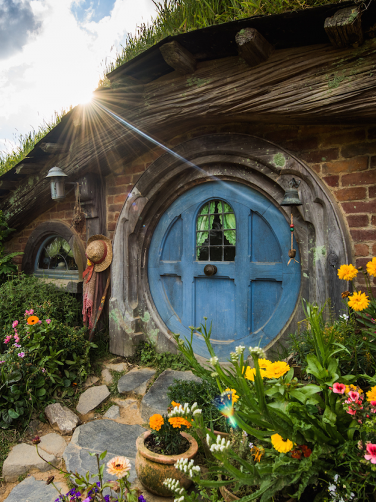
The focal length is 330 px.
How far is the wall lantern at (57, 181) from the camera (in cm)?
372.7
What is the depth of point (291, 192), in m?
2.531
